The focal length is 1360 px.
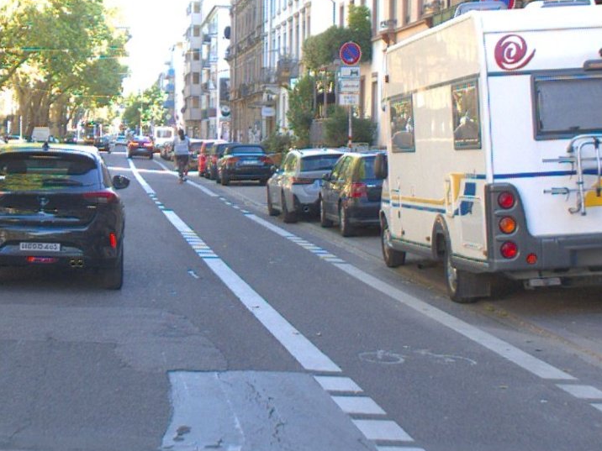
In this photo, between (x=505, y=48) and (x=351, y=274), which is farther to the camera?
(x=351, y=274)

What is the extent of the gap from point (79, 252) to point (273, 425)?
19.1 ft

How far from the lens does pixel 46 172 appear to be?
44.3 ft

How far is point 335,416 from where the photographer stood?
26.1 feet

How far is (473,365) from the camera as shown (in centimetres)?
1009

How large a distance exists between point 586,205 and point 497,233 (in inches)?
31.9

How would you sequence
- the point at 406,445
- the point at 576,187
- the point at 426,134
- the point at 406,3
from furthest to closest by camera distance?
the point at 406,3 → the point at 426,134 → the point at 576,187 → the point at 406,445

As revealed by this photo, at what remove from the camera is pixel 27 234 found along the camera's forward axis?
42.4 feet

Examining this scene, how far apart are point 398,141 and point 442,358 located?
6.77 m

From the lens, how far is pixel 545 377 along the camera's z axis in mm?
9749

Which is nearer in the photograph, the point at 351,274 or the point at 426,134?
the point at 426,134

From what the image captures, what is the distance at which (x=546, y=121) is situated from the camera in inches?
493

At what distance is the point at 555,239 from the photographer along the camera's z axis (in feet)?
41.4

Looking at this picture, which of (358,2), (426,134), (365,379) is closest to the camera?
(365,379)

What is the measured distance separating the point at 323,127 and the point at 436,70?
139ft

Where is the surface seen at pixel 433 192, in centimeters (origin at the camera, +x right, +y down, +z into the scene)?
(143, -35, 1511)

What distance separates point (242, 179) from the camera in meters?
47.1

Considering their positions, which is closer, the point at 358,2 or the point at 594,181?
the point at 594,181

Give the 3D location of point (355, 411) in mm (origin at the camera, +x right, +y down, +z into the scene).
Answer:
(310, 1037, 8119)

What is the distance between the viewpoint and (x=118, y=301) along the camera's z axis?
13032mm

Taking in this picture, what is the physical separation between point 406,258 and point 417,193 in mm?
2690

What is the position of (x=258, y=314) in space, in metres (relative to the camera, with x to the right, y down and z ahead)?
(-0.39, 0.77, 12.42)

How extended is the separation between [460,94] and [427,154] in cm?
164
